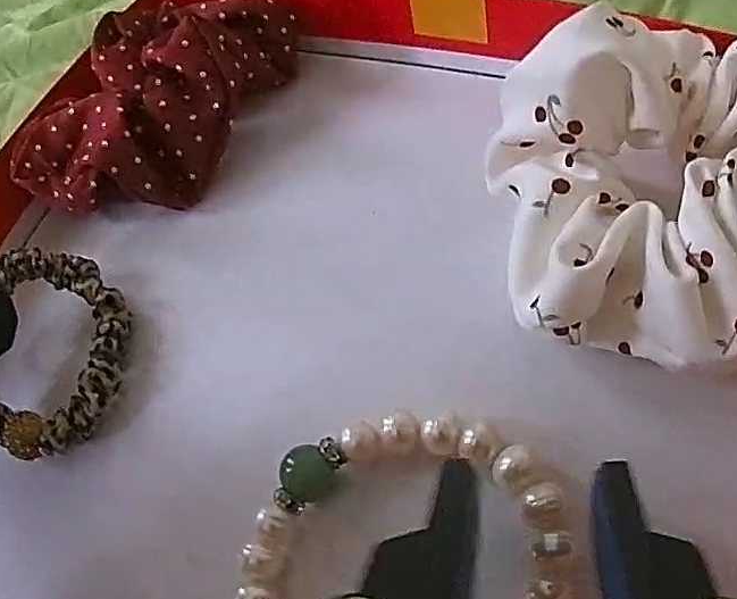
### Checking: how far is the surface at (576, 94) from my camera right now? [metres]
Roughly 0.136 metres.

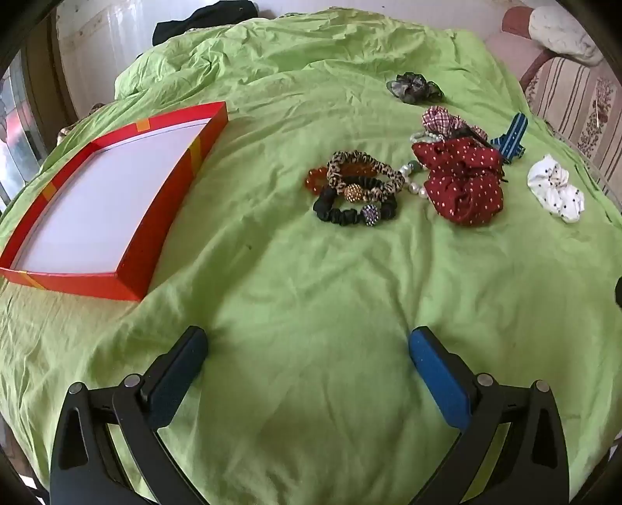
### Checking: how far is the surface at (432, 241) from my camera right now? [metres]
Roughly 0.135 metres.

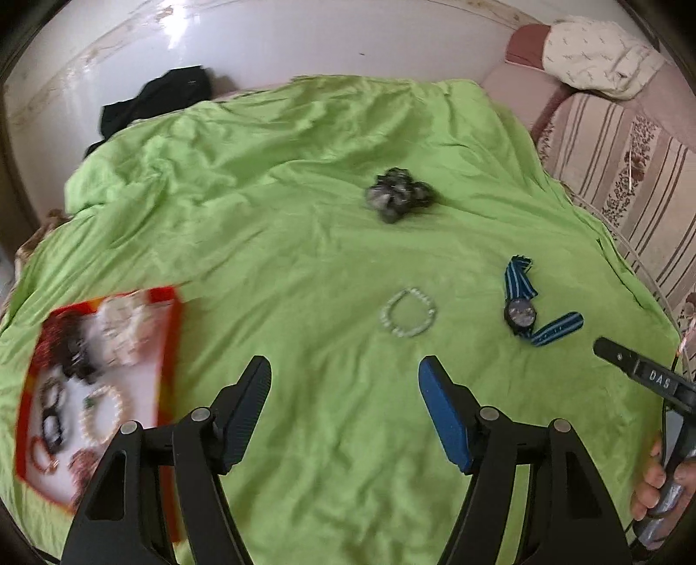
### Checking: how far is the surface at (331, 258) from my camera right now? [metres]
Roughly 0.317 metres.

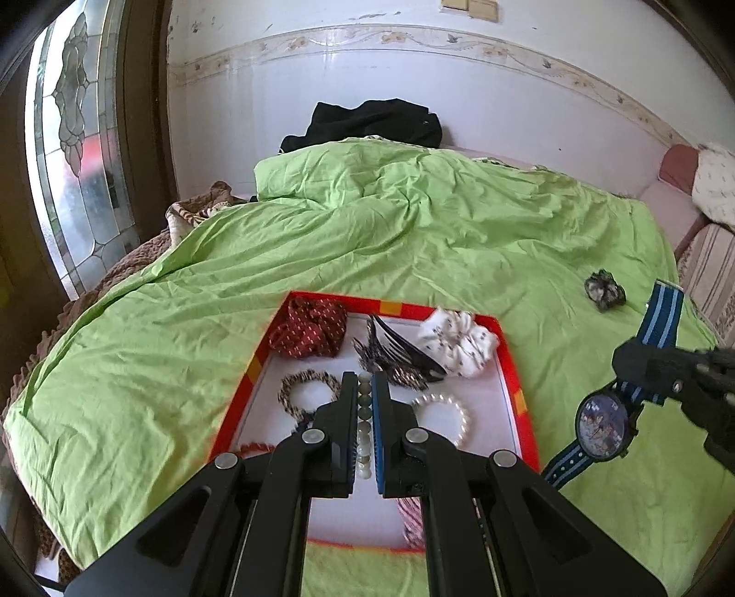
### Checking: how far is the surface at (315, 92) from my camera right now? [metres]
Roughly 0.680 metres.

